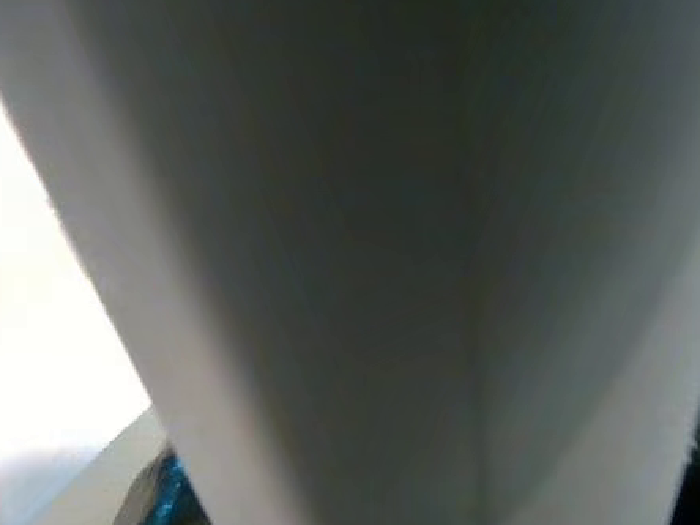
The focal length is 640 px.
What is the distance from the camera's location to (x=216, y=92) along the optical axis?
45 mm

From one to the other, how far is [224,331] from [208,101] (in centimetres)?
1.9

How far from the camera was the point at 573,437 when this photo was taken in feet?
0.183

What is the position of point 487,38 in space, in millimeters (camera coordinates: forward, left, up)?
(42, -9, 15)

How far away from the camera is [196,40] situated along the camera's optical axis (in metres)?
0.044

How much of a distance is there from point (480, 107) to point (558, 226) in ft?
0.037

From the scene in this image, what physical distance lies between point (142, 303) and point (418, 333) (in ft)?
0.081

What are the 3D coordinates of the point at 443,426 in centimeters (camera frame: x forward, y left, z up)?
(5.4, -0.8, -1.4)

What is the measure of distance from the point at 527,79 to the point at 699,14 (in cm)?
1.4

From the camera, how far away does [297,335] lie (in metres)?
0.052

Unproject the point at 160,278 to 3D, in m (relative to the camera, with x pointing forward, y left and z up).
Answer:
(0.054, 0.016, -0.001)

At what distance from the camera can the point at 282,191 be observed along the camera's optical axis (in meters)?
0.047

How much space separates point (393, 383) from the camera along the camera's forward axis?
0.171 feet

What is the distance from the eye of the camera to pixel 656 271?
0.053 metres

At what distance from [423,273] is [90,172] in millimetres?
28

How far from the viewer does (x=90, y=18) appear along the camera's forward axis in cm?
4.6

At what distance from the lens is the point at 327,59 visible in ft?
0.140

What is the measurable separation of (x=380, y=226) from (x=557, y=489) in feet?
0.099
